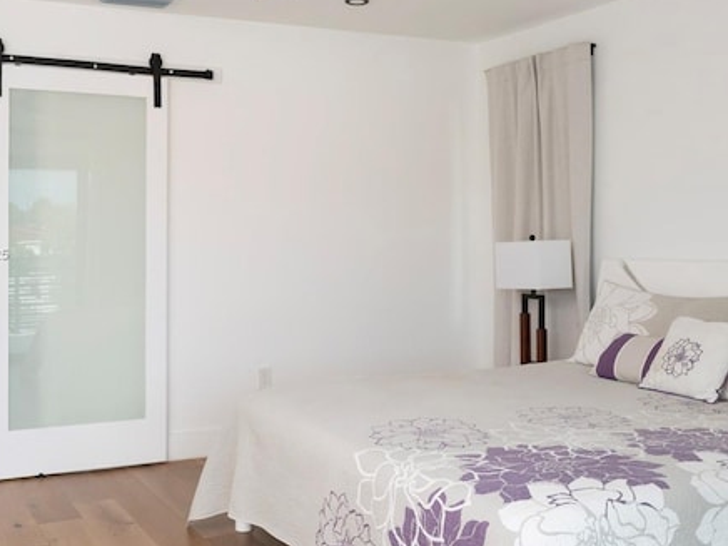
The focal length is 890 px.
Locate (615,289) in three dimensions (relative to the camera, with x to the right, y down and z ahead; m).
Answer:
(1.18, 0.08, 4.23)

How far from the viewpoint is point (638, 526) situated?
2140 mm

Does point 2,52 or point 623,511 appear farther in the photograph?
point 2,52

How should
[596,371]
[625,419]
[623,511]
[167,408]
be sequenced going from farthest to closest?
1. [167,408]
2. [596,371]
3. [625,419]
4. [623,511]

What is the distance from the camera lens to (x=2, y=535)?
3527 millimetres

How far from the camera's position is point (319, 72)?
5.13 m

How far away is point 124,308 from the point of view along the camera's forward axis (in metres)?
4.64

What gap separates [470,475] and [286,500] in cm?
96

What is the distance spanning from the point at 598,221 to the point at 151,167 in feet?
7.82

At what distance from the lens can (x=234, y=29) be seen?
4867mm

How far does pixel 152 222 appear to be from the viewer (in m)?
4.66

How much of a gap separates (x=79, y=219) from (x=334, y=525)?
2482 mm

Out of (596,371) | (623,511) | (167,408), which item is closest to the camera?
(623,511)

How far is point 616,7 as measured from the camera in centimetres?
456

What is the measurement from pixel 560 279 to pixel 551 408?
160 centimetres

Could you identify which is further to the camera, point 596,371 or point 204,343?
point 204,343

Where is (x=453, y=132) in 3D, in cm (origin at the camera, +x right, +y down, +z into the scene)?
(56, -89, 560)

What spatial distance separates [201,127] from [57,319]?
128 centimetres

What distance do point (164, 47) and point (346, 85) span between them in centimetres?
110

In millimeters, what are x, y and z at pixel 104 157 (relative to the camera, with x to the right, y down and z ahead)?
(-1357, -602, 4571)

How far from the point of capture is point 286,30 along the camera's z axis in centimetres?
501

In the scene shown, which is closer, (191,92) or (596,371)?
(596,371)

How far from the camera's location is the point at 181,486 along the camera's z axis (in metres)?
4.26
